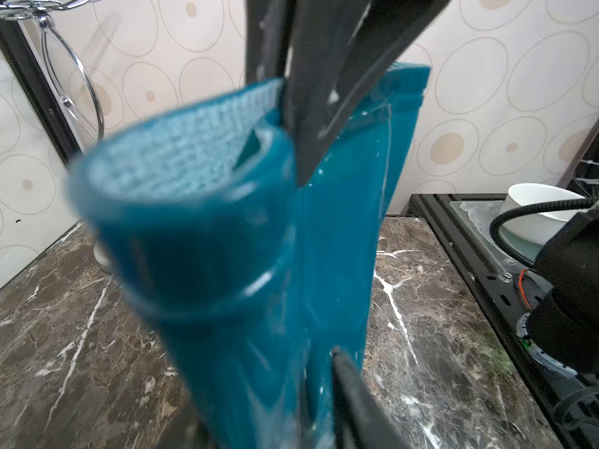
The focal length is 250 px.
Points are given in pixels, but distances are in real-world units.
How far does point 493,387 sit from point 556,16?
49.2 cm

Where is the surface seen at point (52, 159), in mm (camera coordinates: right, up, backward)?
(-512, 127, -473)

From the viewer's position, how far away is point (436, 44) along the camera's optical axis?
1.359 feet

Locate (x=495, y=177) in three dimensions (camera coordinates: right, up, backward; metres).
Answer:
(0.393, 0.089, -0.547)

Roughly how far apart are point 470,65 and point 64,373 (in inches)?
27.67

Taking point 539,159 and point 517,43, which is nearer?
point 517,43

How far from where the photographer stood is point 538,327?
0.285m

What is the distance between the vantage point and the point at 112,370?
27.4cm

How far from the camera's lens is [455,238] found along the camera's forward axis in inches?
17.67

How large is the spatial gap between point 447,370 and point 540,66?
0.469 m

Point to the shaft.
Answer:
(232,252)

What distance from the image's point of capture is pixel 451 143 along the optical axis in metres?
0.506

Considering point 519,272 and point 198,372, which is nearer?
point 198,372

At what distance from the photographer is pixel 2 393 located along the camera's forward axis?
0.822 ft

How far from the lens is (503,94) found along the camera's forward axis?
1.507ft

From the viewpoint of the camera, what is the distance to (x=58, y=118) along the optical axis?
0.457 m

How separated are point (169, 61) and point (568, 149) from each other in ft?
2.444

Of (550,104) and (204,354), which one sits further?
(550,104)
